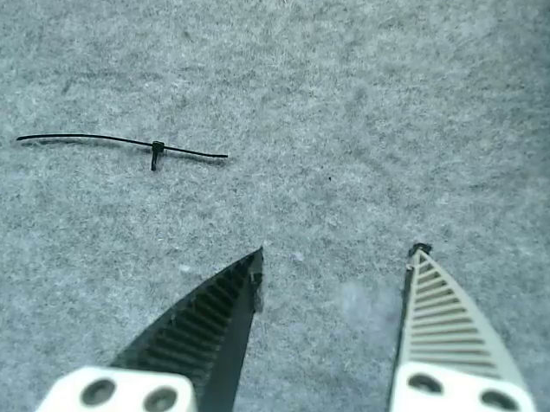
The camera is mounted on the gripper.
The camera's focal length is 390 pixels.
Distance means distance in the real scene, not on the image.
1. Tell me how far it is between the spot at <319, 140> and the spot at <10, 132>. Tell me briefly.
It comes to 0.159 metres.
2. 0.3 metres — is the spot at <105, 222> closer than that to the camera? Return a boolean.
True
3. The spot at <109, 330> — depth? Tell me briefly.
It's roughly 0.183 metres from the lens.
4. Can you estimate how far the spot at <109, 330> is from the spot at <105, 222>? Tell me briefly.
Best guess: 0.051 metres.
